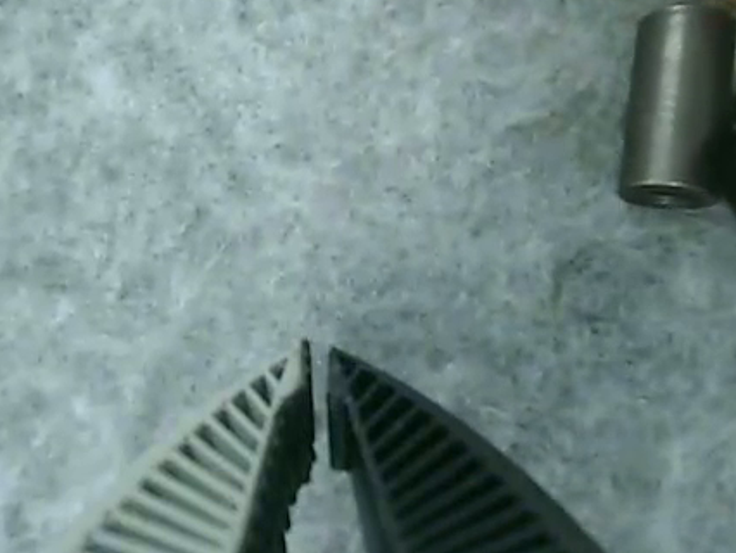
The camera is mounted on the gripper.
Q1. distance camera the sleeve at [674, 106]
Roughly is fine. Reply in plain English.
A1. The estimated depth of the sleeve at [674, 106] from the camera is 14 cm.

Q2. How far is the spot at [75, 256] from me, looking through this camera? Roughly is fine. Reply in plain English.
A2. As far as I can tell, the spot at [75, 256] is 14 cm from the camera.

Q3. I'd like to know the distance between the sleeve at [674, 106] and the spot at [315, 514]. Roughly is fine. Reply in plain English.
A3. The 3D distance between the sleeve at [674, 106] and the spot at [315, 514] comes to 10 cm.

